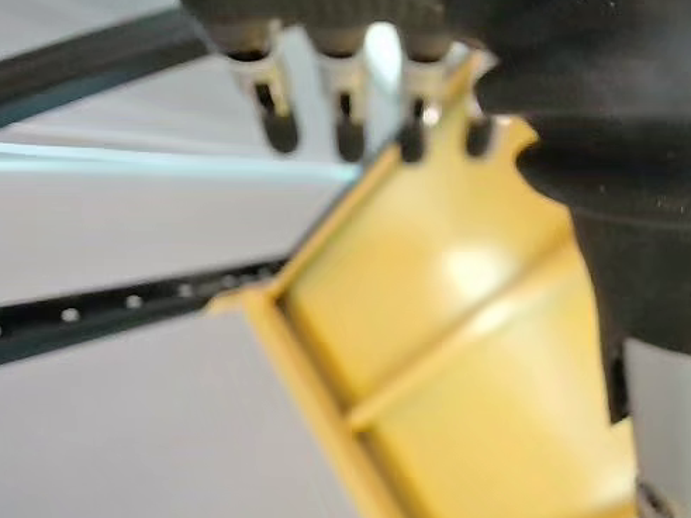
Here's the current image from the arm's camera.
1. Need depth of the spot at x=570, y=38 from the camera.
49mm
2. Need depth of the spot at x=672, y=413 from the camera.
89mm
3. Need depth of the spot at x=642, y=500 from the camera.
118mm
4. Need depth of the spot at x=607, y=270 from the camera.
84mm
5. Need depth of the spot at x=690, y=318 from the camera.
73mm
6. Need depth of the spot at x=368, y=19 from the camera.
83mm
